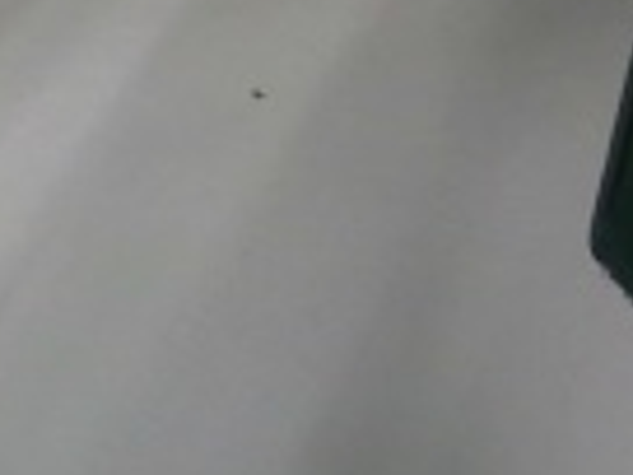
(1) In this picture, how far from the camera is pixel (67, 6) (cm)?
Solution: 23.5
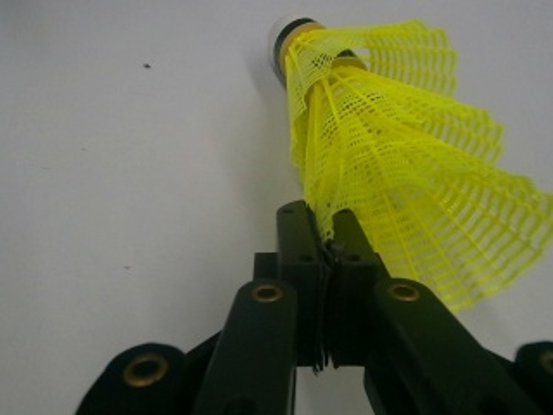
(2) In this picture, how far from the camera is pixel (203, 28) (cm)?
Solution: 18.7
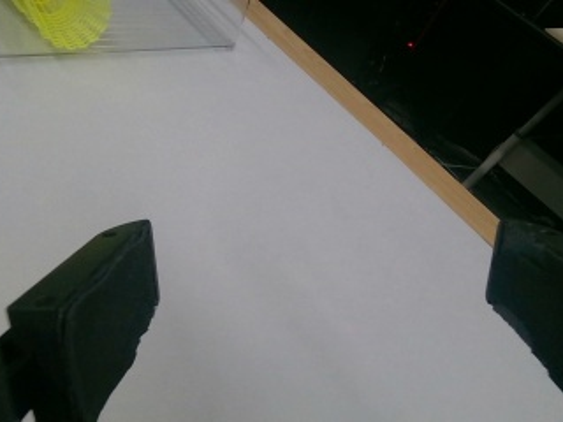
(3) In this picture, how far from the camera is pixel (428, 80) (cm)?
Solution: 182.8
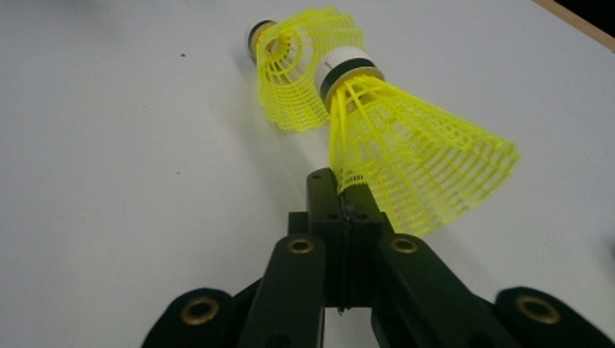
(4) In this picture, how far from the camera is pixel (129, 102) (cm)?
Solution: 17.5
